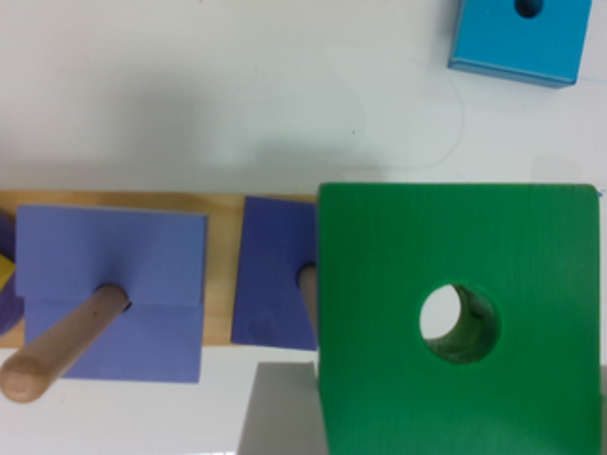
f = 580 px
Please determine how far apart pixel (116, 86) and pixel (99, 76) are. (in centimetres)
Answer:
1.0 cm
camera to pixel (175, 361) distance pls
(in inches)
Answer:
It's about 10.3 in away.
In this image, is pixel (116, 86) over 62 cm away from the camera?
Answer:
No
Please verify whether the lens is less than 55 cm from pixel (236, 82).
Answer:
Yes
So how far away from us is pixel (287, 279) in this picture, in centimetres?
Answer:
Roughly 30.7 cm.
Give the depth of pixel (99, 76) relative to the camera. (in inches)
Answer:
It's about 12.7 in away.
